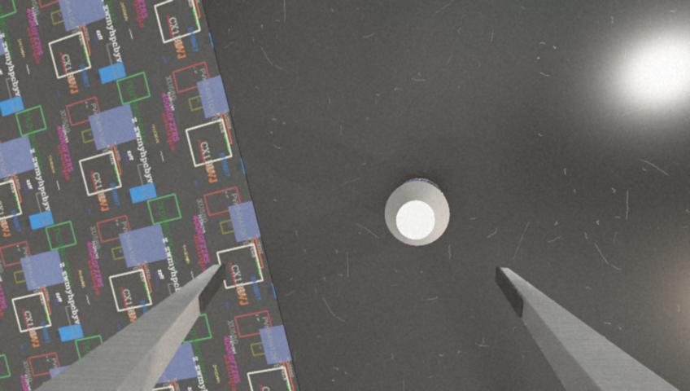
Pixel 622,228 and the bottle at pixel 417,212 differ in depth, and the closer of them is the bottle at pixel 417,212.
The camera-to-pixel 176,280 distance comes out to 49.7 inches.
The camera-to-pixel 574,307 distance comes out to 19.6 inches.
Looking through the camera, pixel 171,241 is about 49.5 inches away.
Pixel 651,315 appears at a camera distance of 19.0 inches.
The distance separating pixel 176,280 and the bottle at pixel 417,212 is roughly 42.2 inches.
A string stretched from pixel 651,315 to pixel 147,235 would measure 46.7 inches.
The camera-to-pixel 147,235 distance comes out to 49.9 inches.
